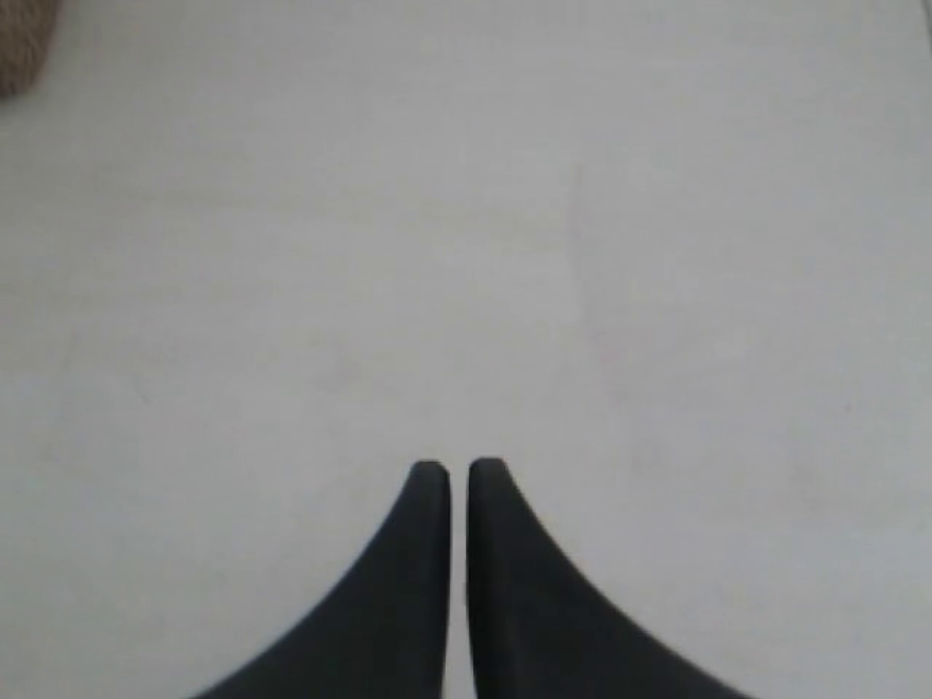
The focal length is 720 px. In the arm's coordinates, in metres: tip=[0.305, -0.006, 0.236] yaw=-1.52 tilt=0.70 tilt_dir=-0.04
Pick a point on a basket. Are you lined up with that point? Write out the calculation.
Basket: at (31, 51)
Going straight down, the gripper lands at: (409, 553)
Offset right in the image ≈ -0.213 m
Offset up in the image ≈ 0.251 m
Image right, in the arm's axes = (cos(yaw), sin(yaw)) = (cos(-1.52), sin(-1.52)) = (0.051, -0.999)
Image up, in the arm's axes = (-sin(yaw), cos(yaw)) = (0.999, 0.051)
Move = offset right × image right + offset up × image up = -0.213 × (0.051, -0.999) + 0.251 × (0.999, 0.051) = (0.240, 0.226) m
Target = tip + move = (0.305, -0.006) + (0.240, 0.226) = (0.545, 0.220) m
Length of the move = √(0.240² + 0.226²) = 0.330 m
Lined up (within 0.02 m)? 0.330 ≥ 0.02, so no
